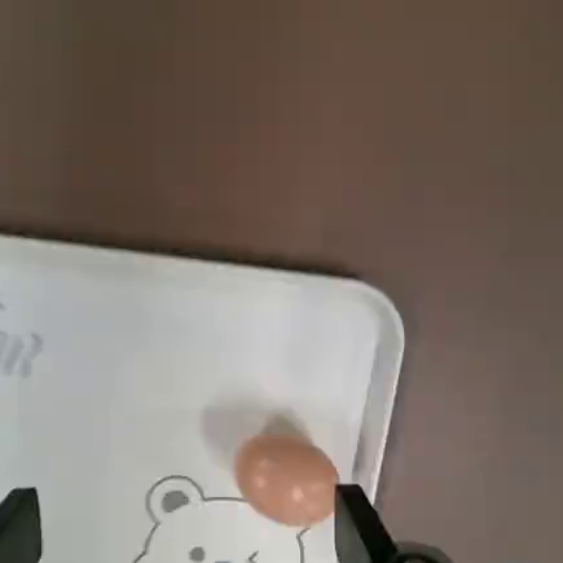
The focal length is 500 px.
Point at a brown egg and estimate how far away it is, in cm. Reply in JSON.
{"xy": [285, 475], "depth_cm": 24.8}
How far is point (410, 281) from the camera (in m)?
0.259
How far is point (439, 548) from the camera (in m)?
0.285
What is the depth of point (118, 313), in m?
0.254
